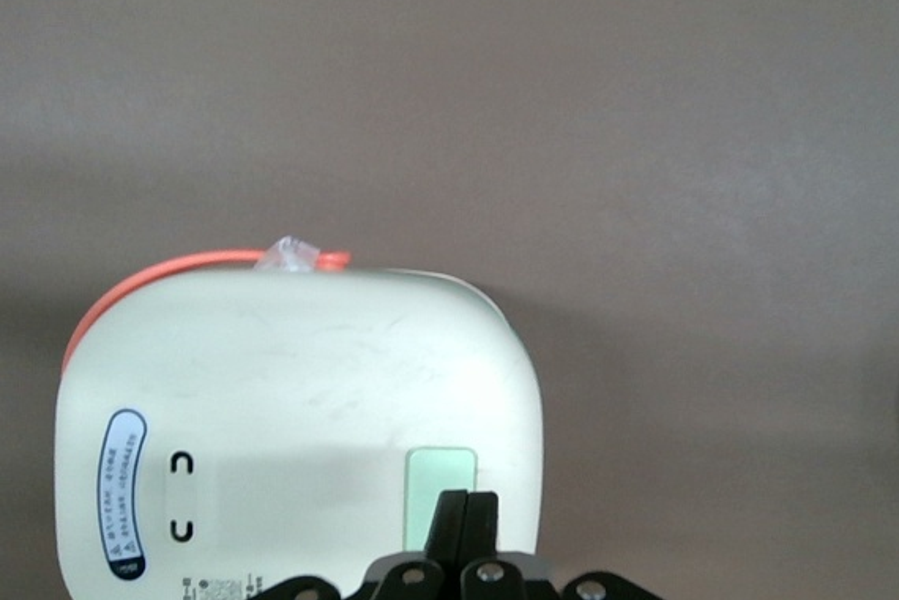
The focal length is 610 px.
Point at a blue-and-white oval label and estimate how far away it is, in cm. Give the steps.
Pixel: (123, 491)
Edge pixels: (120, 578), (122, 409)
Apparent span = √((122 − 120)² + (578 − 409)²) = 169 px
Physical span ≈ 6.4 cm
Distance = focal length × physical span / apparent span = 610 × 6.4 / 169 = 23.1 cm
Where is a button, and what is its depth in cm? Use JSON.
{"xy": [440, 468], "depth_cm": 22.3}
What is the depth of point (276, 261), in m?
0.23
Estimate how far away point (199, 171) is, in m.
0.39
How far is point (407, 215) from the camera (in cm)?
39.5
